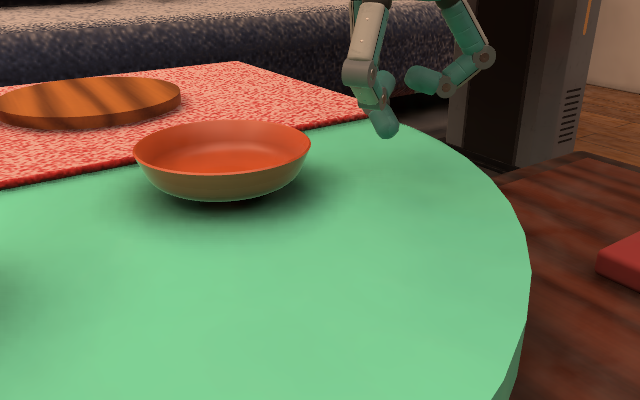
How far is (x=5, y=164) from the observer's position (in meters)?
0.467

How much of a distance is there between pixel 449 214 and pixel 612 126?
84.15 inches

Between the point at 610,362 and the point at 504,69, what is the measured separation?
74.4 cm

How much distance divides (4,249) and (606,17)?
9.909 ft

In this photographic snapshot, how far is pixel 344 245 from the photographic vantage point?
1.175ft

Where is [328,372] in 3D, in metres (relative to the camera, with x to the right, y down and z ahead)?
(0.004, 0.075, 0.251)

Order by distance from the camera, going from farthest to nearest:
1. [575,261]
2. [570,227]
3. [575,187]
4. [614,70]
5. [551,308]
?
[614,70]
[575,187]
[570,227]
[575,261]
[551,308]

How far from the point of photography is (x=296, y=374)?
9.82 inches

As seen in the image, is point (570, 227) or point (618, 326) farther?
point (570, 227)

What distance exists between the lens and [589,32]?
93.9cm

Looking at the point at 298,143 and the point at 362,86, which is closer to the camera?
the point at 362,86

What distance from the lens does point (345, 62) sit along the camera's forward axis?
36.5cm

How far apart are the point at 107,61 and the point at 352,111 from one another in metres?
0.504

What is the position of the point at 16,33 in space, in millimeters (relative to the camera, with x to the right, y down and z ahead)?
(-458, -251, 873)

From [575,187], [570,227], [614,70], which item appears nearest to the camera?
[570,227]

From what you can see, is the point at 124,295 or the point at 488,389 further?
the point at 124,295

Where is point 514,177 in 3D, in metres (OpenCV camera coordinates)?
(0.212, -0.025, 0.632)

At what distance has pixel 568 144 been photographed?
39.93 inches

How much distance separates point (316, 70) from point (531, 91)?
41.9 cm

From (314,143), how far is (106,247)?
24.3 cm

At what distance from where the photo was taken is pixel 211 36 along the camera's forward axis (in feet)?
3.366

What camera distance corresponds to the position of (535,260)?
18.24 inches

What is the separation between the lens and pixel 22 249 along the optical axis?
0.352 meters
